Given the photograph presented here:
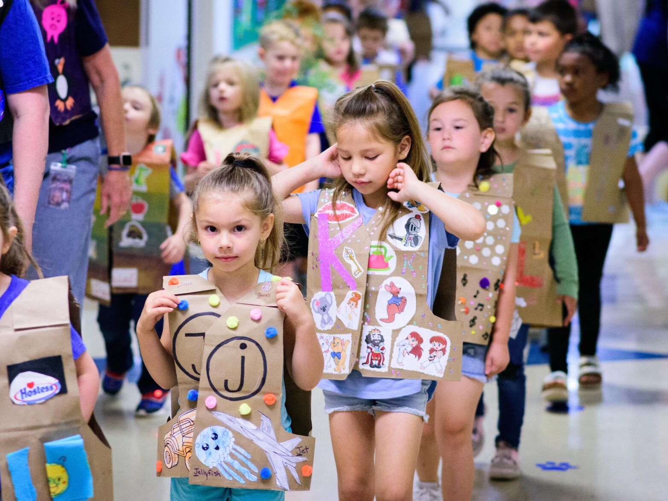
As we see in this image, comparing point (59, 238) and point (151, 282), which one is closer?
point (59, 238)

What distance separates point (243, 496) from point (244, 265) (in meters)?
0.55

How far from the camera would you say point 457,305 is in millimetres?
5737

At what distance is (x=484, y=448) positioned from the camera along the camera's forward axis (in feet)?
24.6

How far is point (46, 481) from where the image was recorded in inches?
144

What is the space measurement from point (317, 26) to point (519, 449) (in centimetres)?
779

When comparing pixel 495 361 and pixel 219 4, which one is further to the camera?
pixel 219 4

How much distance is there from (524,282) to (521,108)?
72cm

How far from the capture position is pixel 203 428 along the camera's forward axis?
398 centimetres

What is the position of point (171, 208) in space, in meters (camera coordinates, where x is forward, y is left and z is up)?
(8.60, 0.80, 0.20)

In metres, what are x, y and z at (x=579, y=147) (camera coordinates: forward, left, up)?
(9.22, -1.29, 0.54)

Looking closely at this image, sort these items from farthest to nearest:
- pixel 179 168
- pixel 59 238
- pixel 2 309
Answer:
pixel 179 168
pixel 59 238
pixel 2 309

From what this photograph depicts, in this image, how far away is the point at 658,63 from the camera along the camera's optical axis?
68.5 feet

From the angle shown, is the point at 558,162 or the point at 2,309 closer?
the point at 2,309

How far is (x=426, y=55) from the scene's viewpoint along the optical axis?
22446mm

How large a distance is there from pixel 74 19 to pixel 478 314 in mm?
1608

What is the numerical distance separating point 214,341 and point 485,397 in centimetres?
496

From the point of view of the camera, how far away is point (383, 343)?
464 centimetres

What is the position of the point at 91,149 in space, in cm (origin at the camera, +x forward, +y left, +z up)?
(584, 81, 34)

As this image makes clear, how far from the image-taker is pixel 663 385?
952 centimetres

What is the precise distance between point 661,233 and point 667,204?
18.9 ft

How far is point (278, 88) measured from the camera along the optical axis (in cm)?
1038

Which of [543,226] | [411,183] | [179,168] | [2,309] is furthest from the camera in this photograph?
[179,168]
